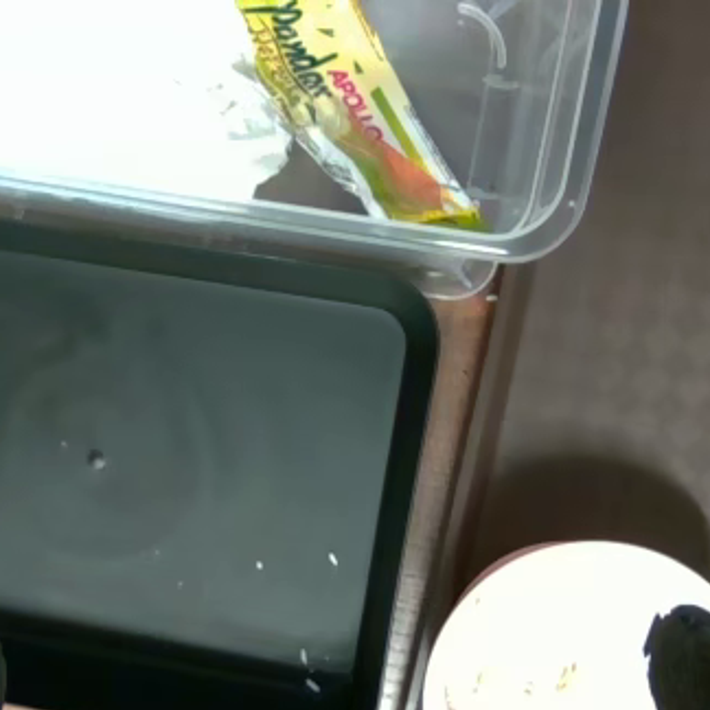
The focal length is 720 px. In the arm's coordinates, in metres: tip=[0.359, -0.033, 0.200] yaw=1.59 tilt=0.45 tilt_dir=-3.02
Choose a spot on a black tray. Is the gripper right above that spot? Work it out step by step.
Black tray: pixel (117, 459)
Going straight down, the gripper lands at: (339, 470)
Error right in the image ≈ -0.097 m
Error up in the image ≈ 0.004 m
Image right, in the arm's axes = (cos(yaw), sin(yaw)) = (cos(1.59), sin(1.59)) = (-0.019, 1.000)
Image up, in the arm's axes = (-sin(yaw), cos(yaw)) = (-1.000, -0.019)
Move = error right · image right + error up · image up = -0.097 · (-0.019, 1.000) + 0.004 · (-1.000, -0.019) = (-0.002, -0.097) m
New position = tip + move = (0.359, -0.033) + (-0.002, -0.097) = (0.357, -0.130) m
Length of the move = √((-0.002)² + (-0.097)²) = 0.097 m
Lined up (within 0.02 m)? 0.097 ≥ 0.02, so no
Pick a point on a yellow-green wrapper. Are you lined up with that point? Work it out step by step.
Yellow-green wrapper: pixel (347, 110)
Going straight down, the gripper lands at: (339, 470)
Error right in the image ≈ 0.003 m
Error up in the image ≈ 0.142 m
Image right, in the arm's axes = (cos(yaw), sin(yaw)) = (cos(1.59), sin(1.59)) = (-0.019, 1.000)
Image up, in the arm's axes = (-sin(yaw), cos(yaw)) = (-1.000, -0.019)
Move = error right · image right + error up · image up = 0.003 · (-0.019, 1.000) + 0.142 · (-1.000, -0.019) = (-0.142, 0.000) m
New position = tip + move = (0.359, -0.033) + (-0.142, 0.000) = (0.217, -0.033) m
Length of the move = √((-0.142)² + 0.000²) = 0.142 m
Lined up (within 0.02 m)? 0.142 ≥ 0.02, so no
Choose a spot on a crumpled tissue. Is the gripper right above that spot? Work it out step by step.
Crumpled tissue: pixel (117, 99)
Going straight down, the gripper lands at: (339, 470)
Error right in the image ≈ -0.085 m
Error up in the image ≈ 0.145 m
Image right, in the arm's axes = (cos(yaw), sin(yaw)) = (cos(1.59), sin(1.59)) = (-0.019, 1.000)
Image up, in the arm's axes = (-sin(yaw), cos(yaw)) = (-1.000, -0.019)
Move = error right · image right + error up · image up = -0.085 · (-0.019, 1.000) + 0.145 · (-1.000, -0.019) = (-0.143, -0.088) m
New position = tip + move = (0.359, -0.033) + (-0.143, -0.088) = (0.216, -0.121) m
Length of the move = √((-0.143)² + (-0.088)²) = 0.168 m
Lined up (within 0.02 m)? 0.168 ≥ 0.02, so no
